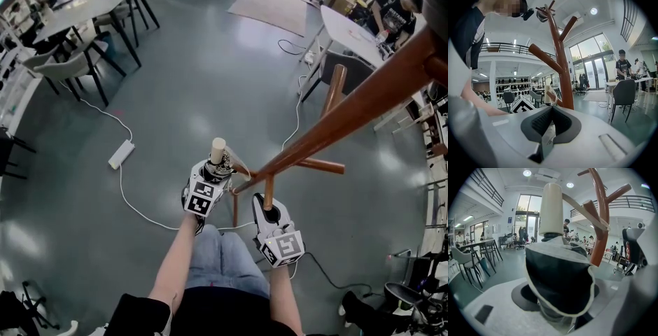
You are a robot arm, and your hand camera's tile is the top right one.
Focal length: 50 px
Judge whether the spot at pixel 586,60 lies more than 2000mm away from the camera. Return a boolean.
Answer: true
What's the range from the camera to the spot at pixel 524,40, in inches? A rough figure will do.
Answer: 129in
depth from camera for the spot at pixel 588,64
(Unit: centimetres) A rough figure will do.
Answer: 322cm
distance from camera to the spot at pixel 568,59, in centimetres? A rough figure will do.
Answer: 417cm
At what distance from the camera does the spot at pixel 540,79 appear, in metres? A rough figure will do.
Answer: 5.93m
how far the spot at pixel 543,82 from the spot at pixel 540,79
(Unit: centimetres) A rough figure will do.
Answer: 57cm
